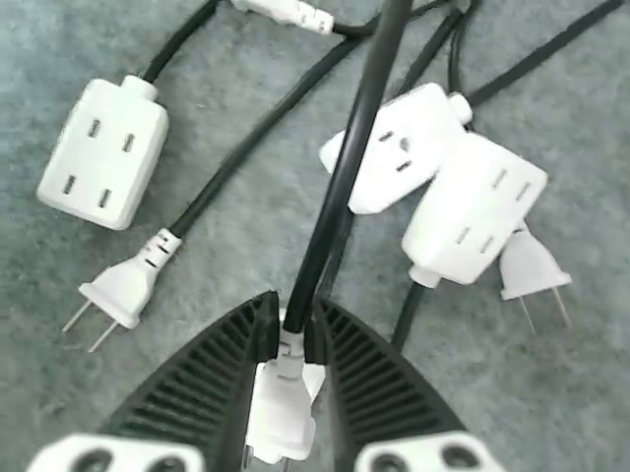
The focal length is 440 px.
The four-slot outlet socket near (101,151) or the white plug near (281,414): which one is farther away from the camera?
The four-slot outlet socket.

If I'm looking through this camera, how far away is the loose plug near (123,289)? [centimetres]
16.8 centimetres.

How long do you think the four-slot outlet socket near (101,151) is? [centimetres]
5.6 centimetres.

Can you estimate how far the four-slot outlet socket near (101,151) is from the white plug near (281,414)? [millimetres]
110 millimetres.

